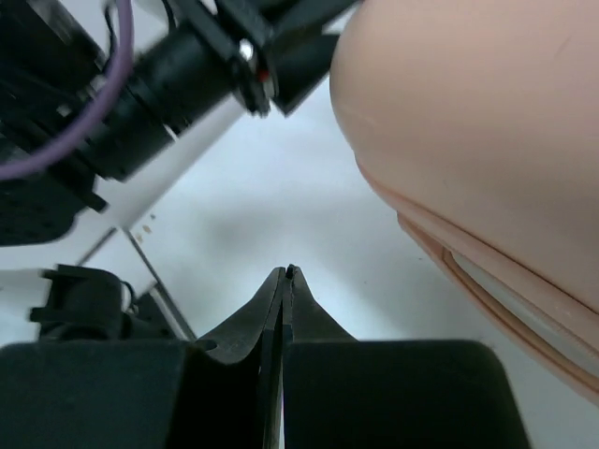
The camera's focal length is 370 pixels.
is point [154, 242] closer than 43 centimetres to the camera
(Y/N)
N
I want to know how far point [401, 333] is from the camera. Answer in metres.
Looks like 0.315 metres.
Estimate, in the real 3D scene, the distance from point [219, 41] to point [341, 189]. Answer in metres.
They're about 0.254 metres apart.
